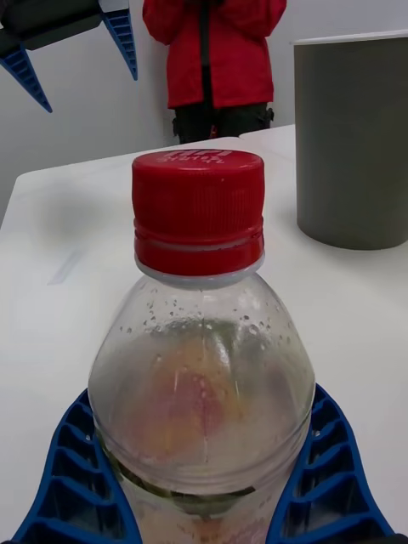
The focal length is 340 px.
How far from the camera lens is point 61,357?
0.991ft

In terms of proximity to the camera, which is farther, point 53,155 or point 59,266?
point 53,155

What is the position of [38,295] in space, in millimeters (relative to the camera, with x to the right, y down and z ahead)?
(-188, 24, 386)

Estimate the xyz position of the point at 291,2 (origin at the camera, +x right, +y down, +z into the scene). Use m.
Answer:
(0.325, -0.977, 1.183)

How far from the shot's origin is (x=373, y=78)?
30.2cm

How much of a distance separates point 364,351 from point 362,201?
184mm

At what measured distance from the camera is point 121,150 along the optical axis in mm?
1304

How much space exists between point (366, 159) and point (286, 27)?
1.186 metres

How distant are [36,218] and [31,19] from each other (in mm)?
292

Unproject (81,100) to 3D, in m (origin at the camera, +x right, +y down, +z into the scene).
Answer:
(-0.419, -0.610, 1.161)

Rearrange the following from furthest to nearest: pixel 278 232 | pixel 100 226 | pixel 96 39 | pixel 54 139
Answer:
pixel 54 139
pixel 96 39
pixel 100 226
pixel 278 232

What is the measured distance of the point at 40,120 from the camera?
3.748 feet

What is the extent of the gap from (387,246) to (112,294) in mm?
344

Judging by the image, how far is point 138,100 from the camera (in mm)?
1232

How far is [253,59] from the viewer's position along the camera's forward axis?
113.4cm

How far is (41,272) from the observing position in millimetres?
428

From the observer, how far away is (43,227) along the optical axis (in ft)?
1.769

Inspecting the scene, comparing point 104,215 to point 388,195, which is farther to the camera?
point 104,215

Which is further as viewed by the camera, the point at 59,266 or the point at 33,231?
the point at 33,231

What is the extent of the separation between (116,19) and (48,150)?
0.949 m

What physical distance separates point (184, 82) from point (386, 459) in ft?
4.068

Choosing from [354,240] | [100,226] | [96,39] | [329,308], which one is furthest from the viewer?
[96,39]

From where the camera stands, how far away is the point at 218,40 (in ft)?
3.563
